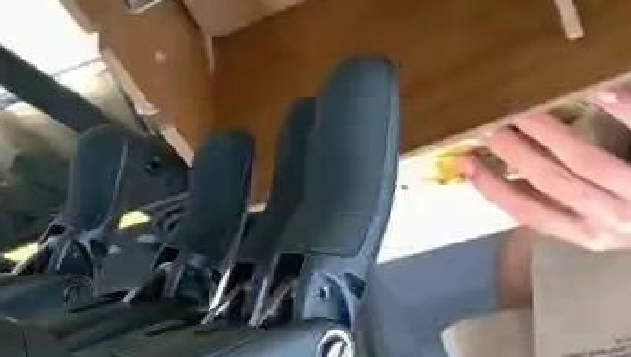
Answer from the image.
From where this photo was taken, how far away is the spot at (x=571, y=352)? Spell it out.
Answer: seventy-five centimetres
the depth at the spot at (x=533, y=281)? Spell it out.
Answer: eighty-one centimetres
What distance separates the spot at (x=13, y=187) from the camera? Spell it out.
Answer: thirty-eight centimetres
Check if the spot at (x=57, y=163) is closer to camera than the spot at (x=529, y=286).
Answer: yes
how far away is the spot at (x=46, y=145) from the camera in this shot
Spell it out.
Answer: forty-one centimetres
